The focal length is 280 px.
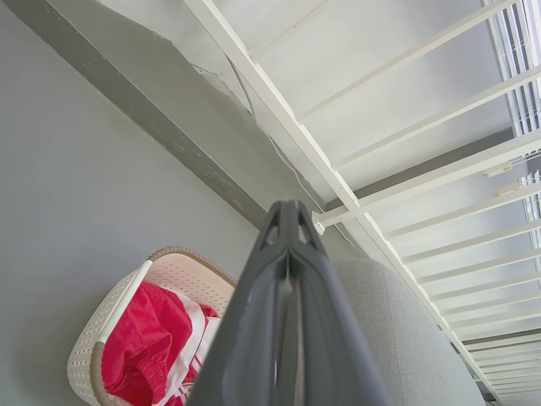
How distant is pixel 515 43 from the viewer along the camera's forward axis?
0.641 m

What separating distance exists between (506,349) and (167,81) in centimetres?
206.3

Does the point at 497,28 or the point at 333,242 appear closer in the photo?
the point at 497,28

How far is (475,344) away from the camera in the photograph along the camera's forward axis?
147.4 cm

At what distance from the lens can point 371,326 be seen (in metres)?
0.566

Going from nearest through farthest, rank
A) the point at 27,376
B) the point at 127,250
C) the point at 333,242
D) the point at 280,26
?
the point at 27,376
the point at 127,250
the point at 280,26
the point at 333,242

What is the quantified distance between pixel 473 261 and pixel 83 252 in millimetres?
1375

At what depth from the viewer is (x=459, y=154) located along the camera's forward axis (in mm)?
995

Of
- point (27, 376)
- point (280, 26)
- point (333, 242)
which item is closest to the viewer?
point (27, 376)

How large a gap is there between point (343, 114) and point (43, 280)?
921 millimetres

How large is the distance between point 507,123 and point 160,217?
3.682 ft

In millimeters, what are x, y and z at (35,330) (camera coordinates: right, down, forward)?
(-315, 171, 367)

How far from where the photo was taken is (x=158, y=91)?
0.614 m

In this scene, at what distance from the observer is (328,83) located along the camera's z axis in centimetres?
88.9

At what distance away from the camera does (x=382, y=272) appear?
66.5 centimetres

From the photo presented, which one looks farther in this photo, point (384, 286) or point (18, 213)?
point (384, 286)

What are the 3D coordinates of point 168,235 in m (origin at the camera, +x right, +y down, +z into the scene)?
(-0.214, 0.069, 0.588)

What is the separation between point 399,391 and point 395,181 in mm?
820

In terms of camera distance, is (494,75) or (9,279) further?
(494,75)

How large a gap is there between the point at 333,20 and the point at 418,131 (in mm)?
397

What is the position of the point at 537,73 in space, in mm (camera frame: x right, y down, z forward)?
(609, -295, 576)

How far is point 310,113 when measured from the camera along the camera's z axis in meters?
0.704

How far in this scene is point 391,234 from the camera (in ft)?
3.410
